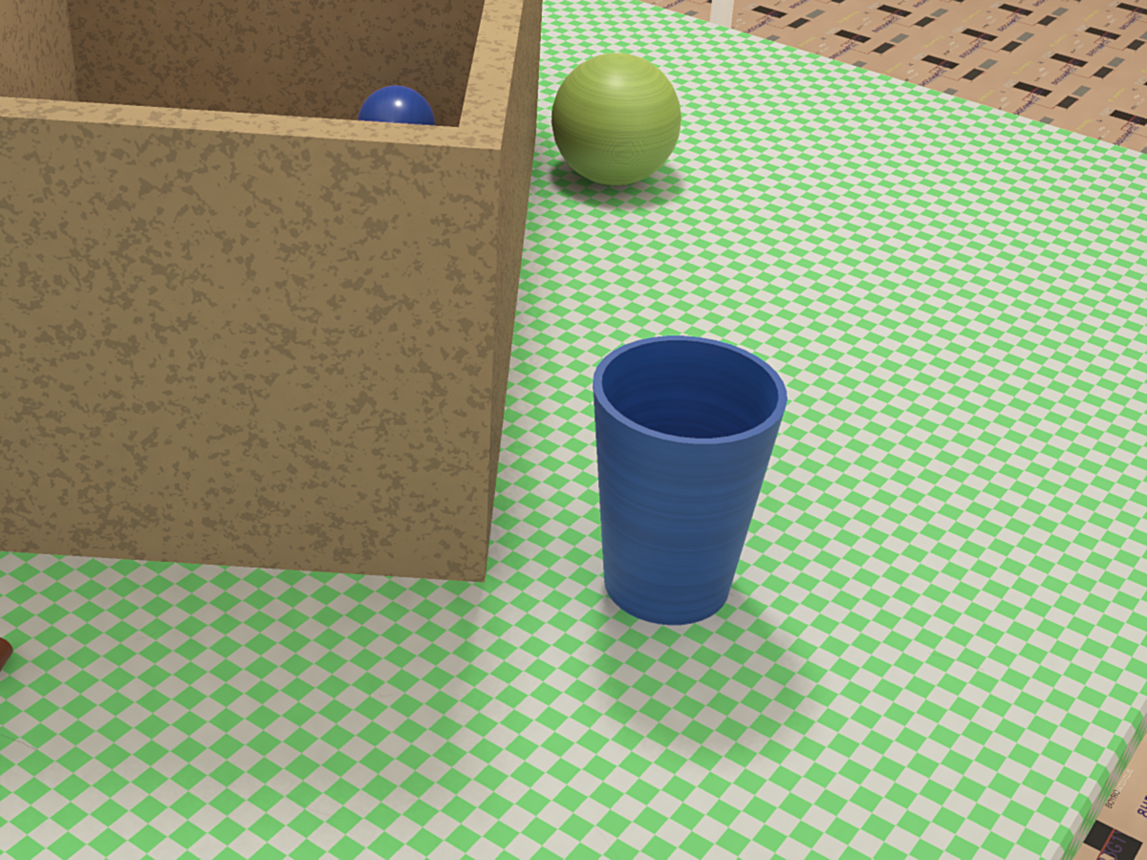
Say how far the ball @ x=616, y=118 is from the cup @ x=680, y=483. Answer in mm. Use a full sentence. The straight-line distance between the ball @ x=616, y=118 and the cup @ x=680, y=483 is 326 millimetres.
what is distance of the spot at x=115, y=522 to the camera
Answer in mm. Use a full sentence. The spot at x=115, y=522 is at a depth of 580 millimetres.
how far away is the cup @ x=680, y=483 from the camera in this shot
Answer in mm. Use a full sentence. From where the picture was taken, the cup @ x=680, y=483 is about 532 millimetres away.
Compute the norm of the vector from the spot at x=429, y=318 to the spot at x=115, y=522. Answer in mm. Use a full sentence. distance from the spot at x=429, y=318 to the spot at x=115, y=522 is roughly 144 millimetres
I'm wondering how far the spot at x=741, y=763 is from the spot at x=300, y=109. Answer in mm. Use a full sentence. The 3D distance between the spot at x=300, y=109 and the spot at x=741, y=763 comes to 496 millimetres.
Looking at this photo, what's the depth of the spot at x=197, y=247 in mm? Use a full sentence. Measured from the camera, the spot at x=197, y=247 is 515 millimetres away.
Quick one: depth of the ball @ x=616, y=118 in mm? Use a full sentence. Seen from the camera, the ball @ x=616, y=118 lies at a depth of 810 millimetres.
